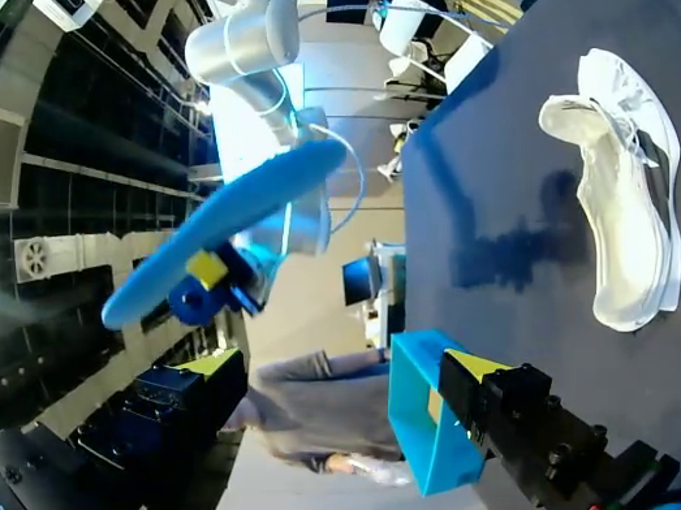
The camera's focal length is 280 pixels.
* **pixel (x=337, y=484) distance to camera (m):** 1.5
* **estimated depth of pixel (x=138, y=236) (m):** 3.6
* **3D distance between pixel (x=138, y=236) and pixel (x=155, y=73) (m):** 2.9
